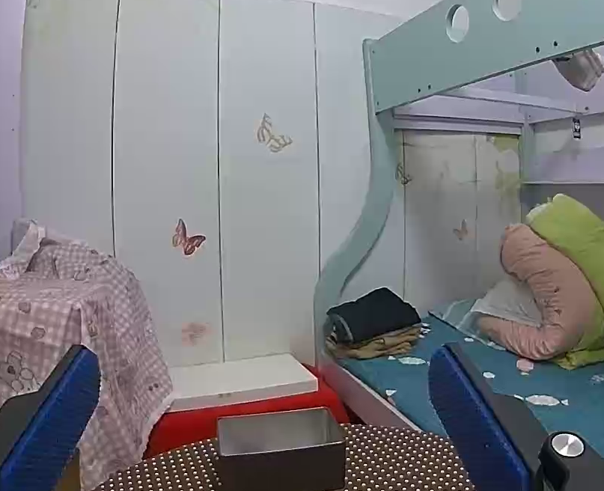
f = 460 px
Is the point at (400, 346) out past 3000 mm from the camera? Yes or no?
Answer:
no
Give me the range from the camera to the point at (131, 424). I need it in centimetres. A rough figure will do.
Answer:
approx. 110 cm
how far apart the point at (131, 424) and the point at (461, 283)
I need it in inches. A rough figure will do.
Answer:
approx. 63 in
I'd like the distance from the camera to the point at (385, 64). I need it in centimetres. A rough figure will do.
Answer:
approx. 173 cm
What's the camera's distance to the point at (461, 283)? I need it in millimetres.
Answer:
approx. 2125 mm
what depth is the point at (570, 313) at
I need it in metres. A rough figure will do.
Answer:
approx. 1.38 m
